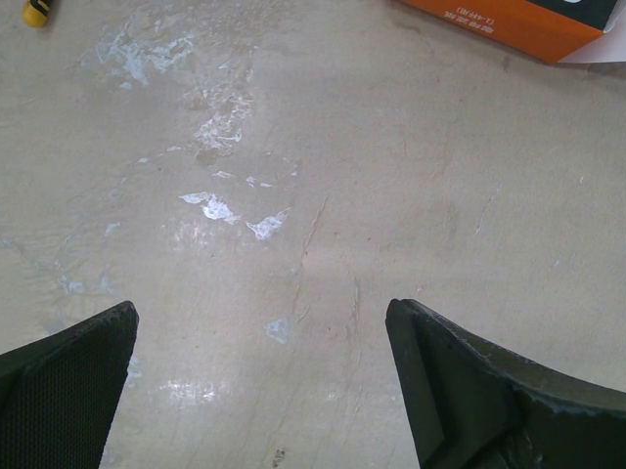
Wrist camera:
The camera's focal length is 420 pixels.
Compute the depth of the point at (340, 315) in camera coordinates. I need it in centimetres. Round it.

That's 28 centimetres.

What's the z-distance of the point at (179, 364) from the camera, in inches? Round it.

Its depth is about 11 inches.

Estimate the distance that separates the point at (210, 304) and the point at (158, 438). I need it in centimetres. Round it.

10 centimetres or so.

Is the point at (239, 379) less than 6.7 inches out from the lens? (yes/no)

no

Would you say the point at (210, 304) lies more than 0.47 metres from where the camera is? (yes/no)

no

